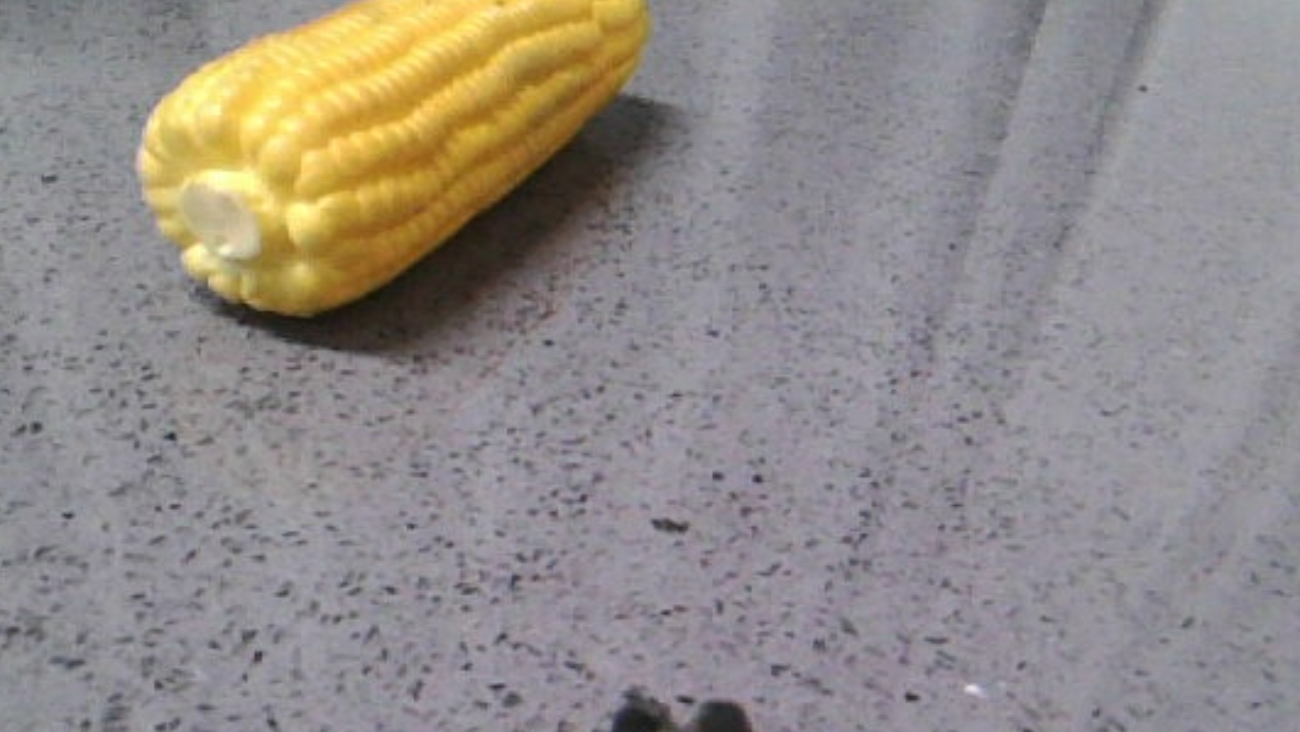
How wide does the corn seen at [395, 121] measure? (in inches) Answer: 2 in
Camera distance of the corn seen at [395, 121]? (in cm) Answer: 22 cm
